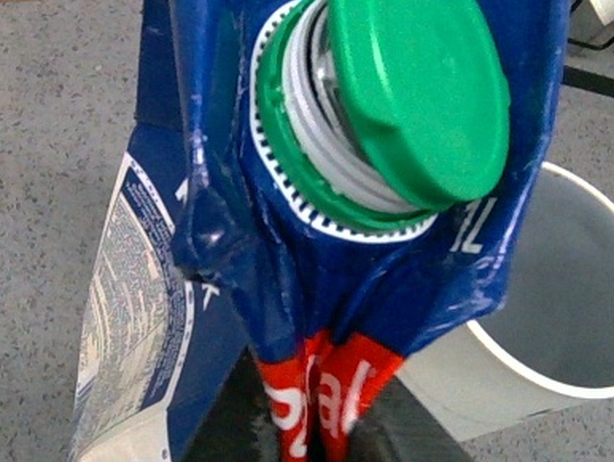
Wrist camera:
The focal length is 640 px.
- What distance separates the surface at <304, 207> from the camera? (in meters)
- 0.074 m
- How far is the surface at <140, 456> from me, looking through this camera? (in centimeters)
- 12.8 cm
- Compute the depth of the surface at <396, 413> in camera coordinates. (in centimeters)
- 7.9 cm
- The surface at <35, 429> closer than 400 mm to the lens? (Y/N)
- Y
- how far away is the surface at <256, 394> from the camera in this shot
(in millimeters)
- 80 mm
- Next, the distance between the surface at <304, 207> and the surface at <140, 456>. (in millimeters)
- 80 mm
